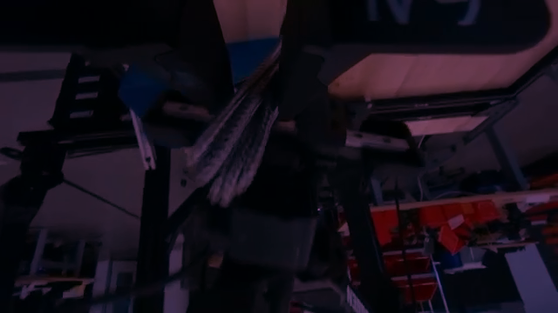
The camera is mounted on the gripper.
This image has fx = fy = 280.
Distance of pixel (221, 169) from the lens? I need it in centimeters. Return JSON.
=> {"result_cm": 10}
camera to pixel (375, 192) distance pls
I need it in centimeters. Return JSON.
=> {"result_cm": 229}
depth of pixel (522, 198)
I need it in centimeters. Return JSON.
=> {"result_cm": 203}
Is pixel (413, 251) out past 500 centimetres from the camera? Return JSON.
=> {"result": false}
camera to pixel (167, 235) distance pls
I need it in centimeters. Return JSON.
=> {"result_cm": 48}
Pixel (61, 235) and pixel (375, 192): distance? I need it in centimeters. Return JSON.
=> {"result_cm": 495}
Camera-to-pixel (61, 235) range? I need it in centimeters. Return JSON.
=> {"result_cm": 454}
